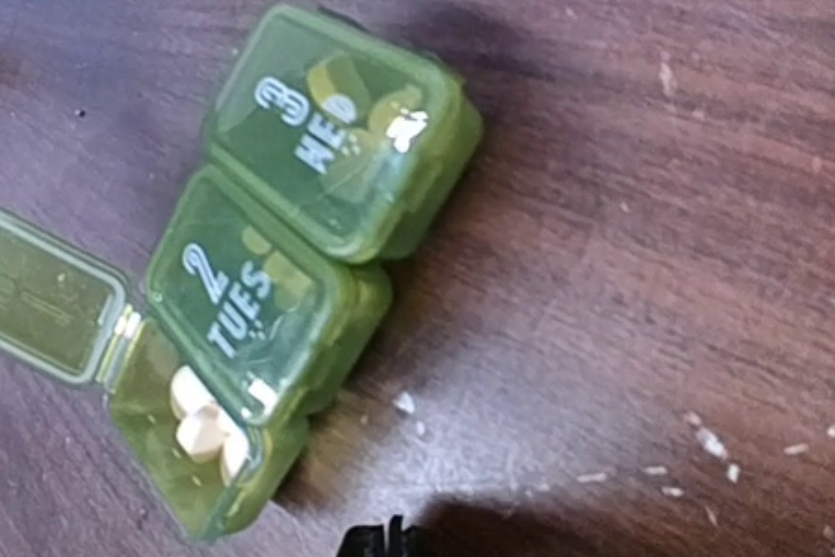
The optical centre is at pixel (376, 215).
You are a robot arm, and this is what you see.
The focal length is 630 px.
[request] What is the vector from the point where the gripper's fingertips close together to the lid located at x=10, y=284? Camera axes: x right, y down, z forward. Unit: inches.
[reply] (-2.9, -1.6, 0.7)
